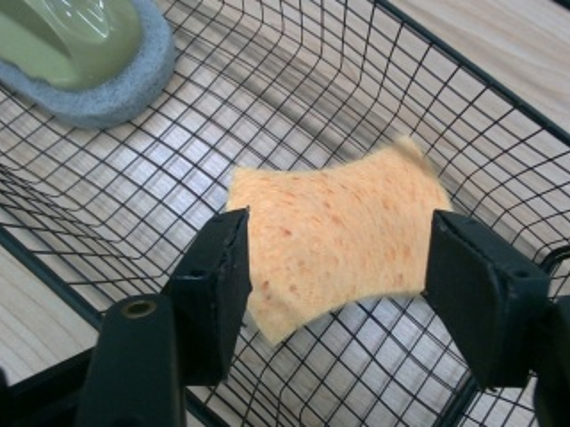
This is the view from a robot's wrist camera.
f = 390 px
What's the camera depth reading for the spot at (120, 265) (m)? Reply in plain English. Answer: Close to 0.193 m.
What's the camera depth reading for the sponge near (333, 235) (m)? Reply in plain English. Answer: Close to 0.170 m.
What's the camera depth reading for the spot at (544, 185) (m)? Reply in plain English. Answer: Close to 0.203 m.
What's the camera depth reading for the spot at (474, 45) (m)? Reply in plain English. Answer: Close to 0.225 m.
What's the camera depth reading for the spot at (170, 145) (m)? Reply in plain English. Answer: Close to 0.208 m.
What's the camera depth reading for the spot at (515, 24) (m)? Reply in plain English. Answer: Close to 0.229 m.
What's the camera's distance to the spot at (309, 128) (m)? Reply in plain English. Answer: The spot at (309, 128) sits about 0.210 m away.
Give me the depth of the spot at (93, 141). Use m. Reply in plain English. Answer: I'd say 0.209 m.
